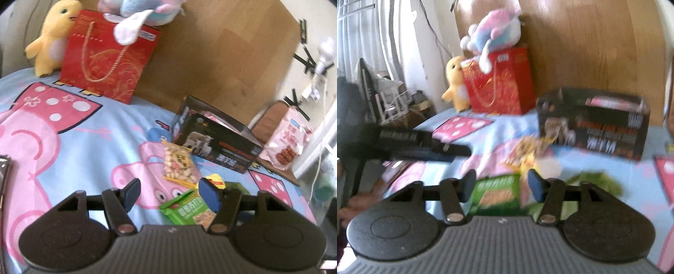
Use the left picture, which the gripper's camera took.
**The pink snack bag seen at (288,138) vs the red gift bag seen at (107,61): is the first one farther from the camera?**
yep

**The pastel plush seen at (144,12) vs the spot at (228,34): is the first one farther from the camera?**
nope

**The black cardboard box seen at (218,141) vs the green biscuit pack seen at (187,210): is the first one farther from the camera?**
yep

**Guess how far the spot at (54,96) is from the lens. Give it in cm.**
24.2 cm

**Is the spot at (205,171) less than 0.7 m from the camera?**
yep

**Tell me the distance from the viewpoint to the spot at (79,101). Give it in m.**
0.272 m

